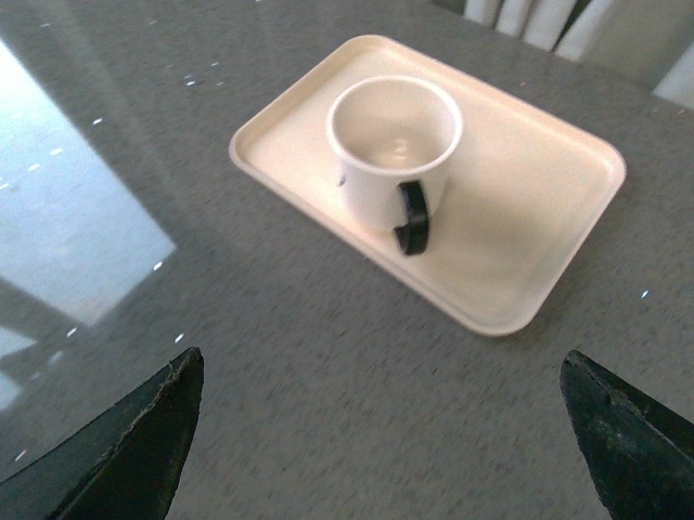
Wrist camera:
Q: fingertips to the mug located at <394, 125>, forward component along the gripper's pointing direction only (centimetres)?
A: 29.1
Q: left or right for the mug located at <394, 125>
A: right
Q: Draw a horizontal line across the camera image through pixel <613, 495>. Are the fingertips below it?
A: no
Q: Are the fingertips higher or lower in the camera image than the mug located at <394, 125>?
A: lower
